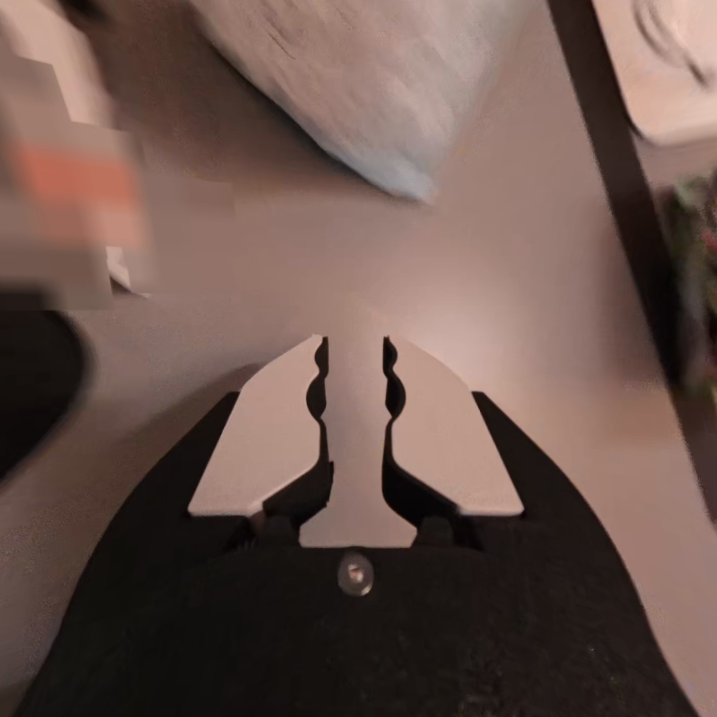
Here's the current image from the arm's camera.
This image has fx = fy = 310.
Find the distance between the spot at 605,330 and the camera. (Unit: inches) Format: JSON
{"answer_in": 10}
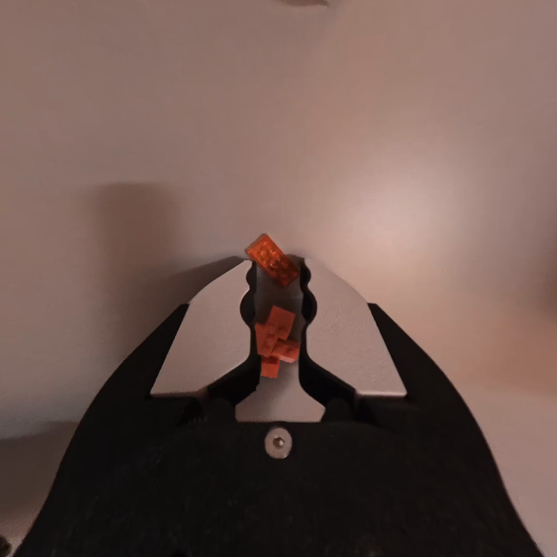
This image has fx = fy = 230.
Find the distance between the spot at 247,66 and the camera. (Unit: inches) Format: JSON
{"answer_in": 5}
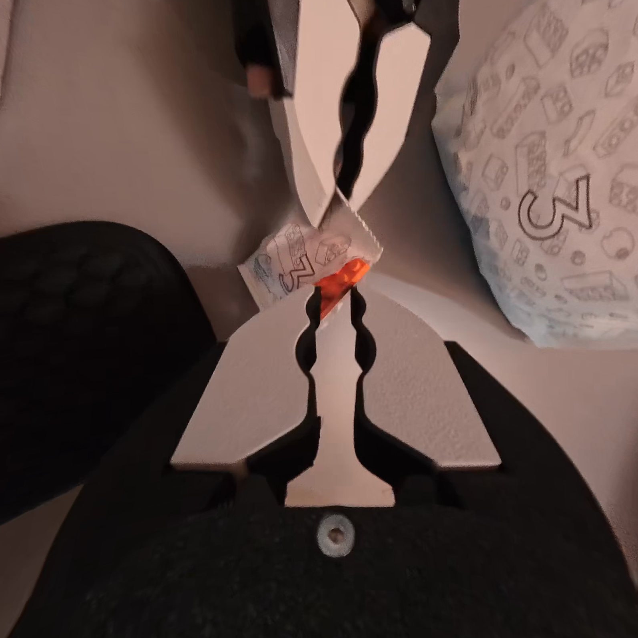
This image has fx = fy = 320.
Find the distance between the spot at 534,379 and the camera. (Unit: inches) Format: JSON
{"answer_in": 10}
